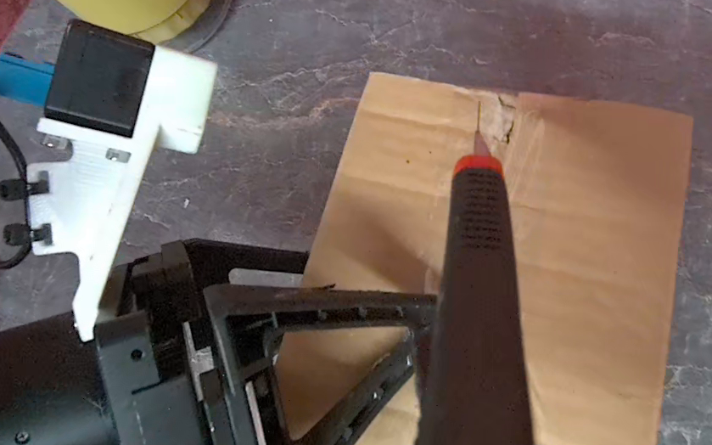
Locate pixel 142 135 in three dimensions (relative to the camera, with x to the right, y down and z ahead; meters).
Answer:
(-0.067, -0.028, 0.201)

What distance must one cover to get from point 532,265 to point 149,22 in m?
0.36

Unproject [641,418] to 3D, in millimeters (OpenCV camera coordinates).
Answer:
(92, 58, 175)

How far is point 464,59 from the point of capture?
1.344 feet

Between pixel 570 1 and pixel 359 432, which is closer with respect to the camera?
pixel 359 432

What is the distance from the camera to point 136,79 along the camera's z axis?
7.90 inches

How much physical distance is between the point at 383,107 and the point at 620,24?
0.806 ft

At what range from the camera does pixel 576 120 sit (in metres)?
0.20

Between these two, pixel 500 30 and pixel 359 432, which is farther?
pixel 500 30

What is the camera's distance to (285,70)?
457mm

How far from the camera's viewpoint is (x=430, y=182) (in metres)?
0.22

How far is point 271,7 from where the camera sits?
1.567 ft

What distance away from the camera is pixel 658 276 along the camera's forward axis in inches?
7.21

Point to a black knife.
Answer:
(475, 341)

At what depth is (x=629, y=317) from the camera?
0.18 meters

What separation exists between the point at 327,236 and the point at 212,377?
0.07 m

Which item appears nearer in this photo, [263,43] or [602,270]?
[602,270]

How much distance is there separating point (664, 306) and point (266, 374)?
12.8 cm
